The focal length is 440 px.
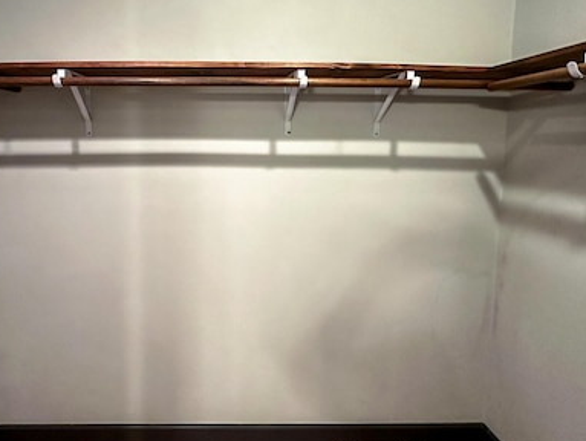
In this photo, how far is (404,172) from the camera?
1878 millimetres

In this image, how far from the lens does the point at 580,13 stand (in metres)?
1.51

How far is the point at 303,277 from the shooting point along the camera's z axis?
1.90 meters

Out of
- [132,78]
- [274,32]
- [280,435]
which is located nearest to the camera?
[132,78]

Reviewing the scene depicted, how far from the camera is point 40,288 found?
172 centimetres

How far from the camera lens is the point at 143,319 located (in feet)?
5.96

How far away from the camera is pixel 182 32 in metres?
1.60

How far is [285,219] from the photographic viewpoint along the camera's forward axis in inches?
72.4

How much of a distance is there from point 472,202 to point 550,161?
0.33m

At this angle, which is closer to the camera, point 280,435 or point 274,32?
point 274,32

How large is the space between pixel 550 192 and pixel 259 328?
1.20 meters

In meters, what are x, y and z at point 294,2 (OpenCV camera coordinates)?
(0.00, -0.86, 1.66)

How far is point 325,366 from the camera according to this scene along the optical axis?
1995mm

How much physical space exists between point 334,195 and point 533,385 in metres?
0.99

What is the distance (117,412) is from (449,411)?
4.66 feet

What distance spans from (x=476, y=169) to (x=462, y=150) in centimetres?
10

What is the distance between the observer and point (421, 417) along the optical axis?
2.11 meters

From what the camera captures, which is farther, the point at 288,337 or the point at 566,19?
the point at 288,337

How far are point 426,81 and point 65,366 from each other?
1799mm

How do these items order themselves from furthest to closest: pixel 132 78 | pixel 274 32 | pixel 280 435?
pixel 280 435, pixel 274 32, pixel 132 78

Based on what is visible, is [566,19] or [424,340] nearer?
[566,19]

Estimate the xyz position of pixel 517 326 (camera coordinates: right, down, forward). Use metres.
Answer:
(0.84, 0.39, 1.93)

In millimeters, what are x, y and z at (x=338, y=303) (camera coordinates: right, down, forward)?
(174, 335, 1946)
